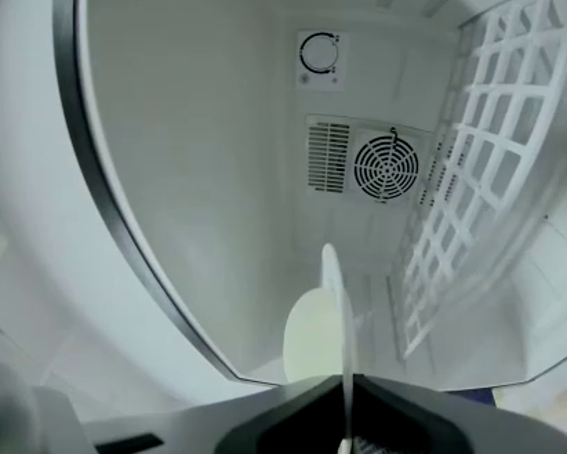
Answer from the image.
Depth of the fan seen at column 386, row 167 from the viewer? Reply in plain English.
Along the camera's viewing axis, the fan seen at column 386, row 167 is 22.7 centimetres out.
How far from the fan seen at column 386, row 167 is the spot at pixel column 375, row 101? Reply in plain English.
The straight-line distance between the spot at pixel column 375, row 101 and the fan seen at column 386, row 167 is 7.5 centimetres.
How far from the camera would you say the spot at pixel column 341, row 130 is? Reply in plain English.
The spot at pixel column 341, row 130 is at a depth of 23.2 centimetres.
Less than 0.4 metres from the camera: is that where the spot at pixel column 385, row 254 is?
yes
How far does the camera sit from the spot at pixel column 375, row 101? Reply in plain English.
The camera is separated from the spot at pixel column 375, row 101 by 20.3 centimetres.
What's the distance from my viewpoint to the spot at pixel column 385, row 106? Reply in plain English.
Along the camera's viewing axis, the spot at pixel column 385, row 106 is 20.3 centimetres out.
